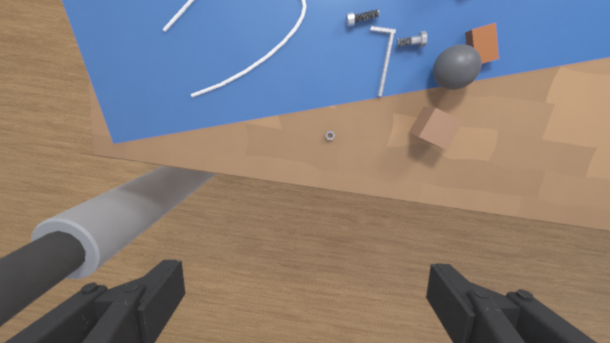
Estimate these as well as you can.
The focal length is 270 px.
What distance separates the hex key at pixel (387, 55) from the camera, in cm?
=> 28.9 centimeters.
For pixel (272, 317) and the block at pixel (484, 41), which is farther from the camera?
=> Pixel (272, 317).
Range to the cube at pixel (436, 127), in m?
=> 0.281 meters.
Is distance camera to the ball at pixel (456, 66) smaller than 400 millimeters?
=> Yes.
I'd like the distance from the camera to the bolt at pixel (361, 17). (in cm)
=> 27.6 centimeters.
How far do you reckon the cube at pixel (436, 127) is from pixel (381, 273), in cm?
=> 93.4 centimeters.
